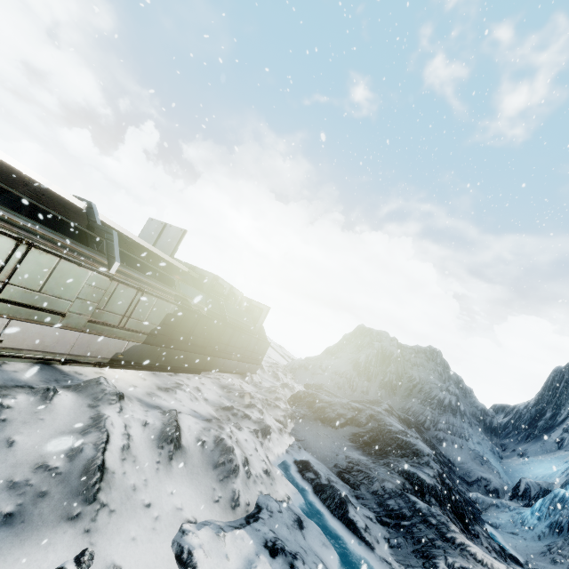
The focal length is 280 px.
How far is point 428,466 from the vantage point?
13.2 metres

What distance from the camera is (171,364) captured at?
40.8 ft

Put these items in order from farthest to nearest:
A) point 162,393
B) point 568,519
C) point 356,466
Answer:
point 568,519
point 356,466
point 162,393

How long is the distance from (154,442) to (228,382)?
928 cm

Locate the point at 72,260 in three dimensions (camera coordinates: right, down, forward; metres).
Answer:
(-5.64, -0.65, 7.56)

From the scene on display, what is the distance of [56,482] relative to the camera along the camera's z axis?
15.7ft

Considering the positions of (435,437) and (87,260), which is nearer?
(87,260)

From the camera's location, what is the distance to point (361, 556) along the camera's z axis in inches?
313

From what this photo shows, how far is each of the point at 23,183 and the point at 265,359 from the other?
29.0m

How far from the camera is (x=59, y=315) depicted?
7.73m

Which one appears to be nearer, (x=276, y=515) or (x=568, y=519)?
(x=276, y=515)

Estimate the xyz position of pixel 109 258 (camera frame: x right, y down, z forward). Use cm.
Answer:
(-557, -84, 908)

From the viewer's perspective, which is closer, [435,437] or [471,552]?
[471,552]

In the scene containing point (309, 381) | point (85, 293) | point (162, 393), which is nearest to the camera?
point (85, 293)

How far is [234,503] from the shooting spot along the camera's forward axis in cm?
703

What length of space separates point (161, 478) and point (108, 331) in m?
5.02

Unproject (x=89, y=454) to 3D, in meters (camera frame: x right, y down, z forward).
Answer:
(-3.67, 3.20, 5.35)

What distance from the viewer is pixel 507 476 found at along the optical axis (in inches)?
1003

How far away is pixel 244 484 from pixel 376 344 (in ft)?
102

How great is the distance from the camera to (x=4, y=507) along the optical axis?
421 cm

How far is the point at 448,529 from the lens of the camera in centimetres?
916

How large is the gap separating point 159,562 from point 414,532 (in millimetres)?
8400

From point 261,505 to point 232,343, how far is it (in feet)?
31.8
